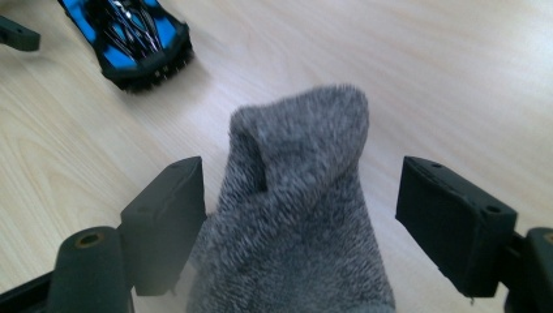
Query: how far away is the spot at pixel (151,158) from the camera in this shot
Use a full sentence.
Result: From the lens, the spot at pixel (151,158) is about 20.2 centimetres away.
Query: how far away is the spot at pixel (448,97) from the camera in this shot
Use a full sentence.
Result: From the lens, the spot at pixel (448,97) is about 20.8 centimetres away.
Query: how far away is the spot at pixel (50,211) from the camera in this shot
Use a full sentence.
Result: From the lens, the spot at pixel (50,211) is about 19.3 centimetres away.
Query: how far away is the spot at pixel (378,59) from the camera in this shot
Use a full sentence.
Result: From the lens, the spot at pixel (378,59) is about 22.2 centimetres away.
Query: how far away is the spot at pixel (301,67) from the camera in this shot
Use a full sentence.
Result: From the lens, the spot at pixel (301,67) is about 22.3 centimetres away.
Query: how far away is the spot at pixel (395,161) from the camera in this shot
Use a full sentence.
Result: From the lens, the spot at pixel (395,161) is about 19.3 centimetres away.
